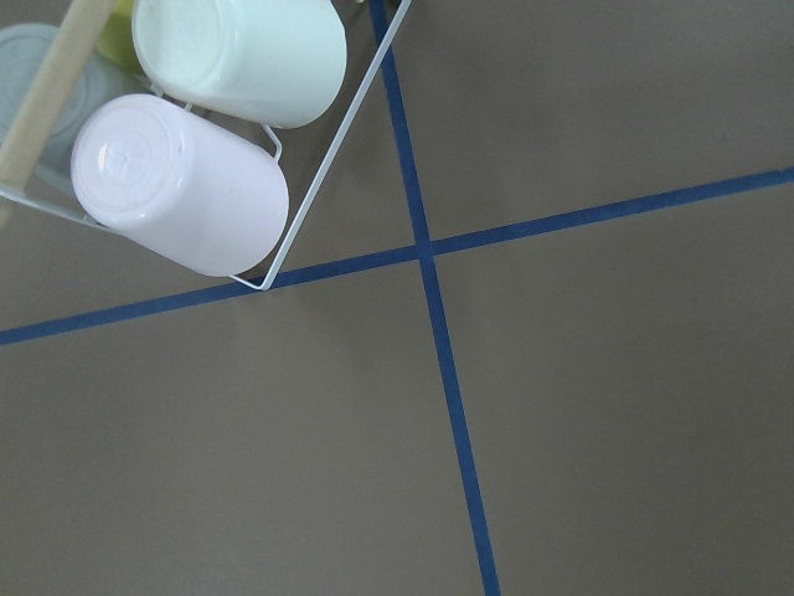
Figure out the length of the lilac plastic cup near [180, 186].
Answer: 10.0 centimetres.
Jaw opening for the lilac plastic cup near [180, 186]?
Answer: 6.2 centimetres.
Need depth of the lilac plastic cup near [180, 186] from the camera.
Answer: 23.6 centimetres.
